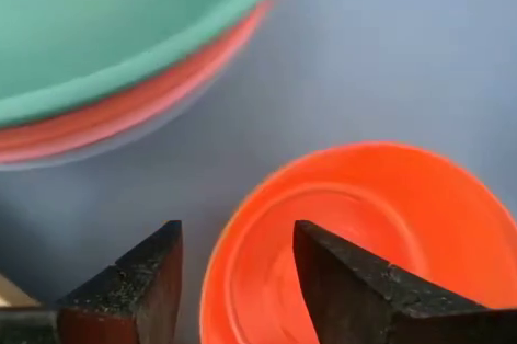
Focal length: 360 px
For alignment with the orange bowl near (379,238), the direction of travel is right.
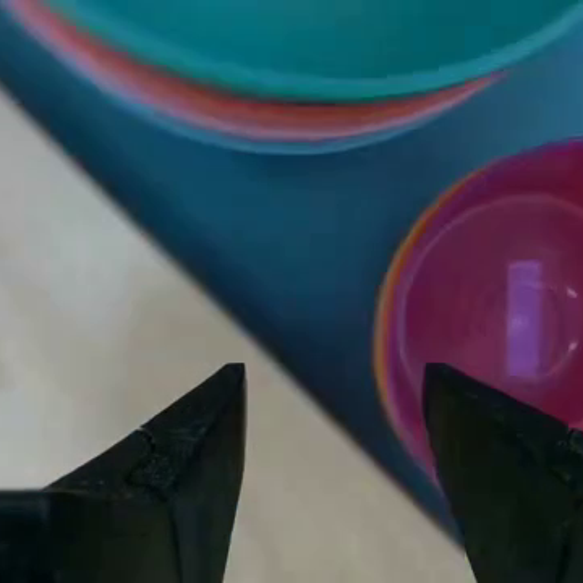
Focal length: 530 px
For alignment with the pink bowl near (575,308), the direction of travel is right.
